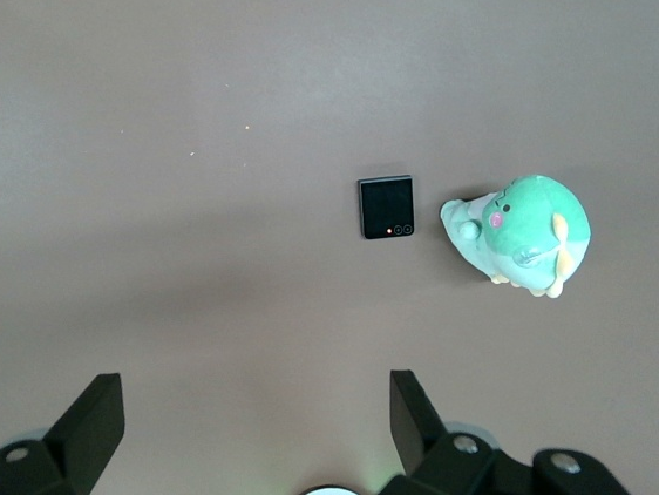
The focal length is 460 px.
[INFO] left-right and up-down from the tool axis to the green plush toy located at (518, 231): 0.26 m to the right, 0.01 m up
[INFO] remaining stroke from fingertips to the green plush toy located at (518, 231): 0.31 m
